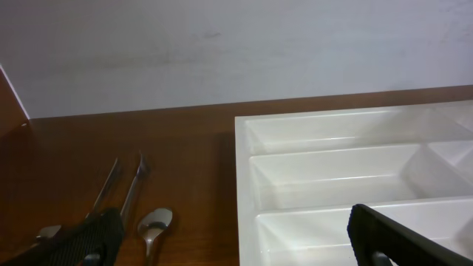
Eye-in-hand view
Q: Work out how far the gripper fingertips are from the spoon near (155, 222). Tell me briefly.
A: 25cm in a straight line.
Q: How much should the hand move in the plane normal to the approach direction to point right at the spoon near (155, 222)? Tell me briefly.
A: You'd move 10cm to the left and 16cm down.
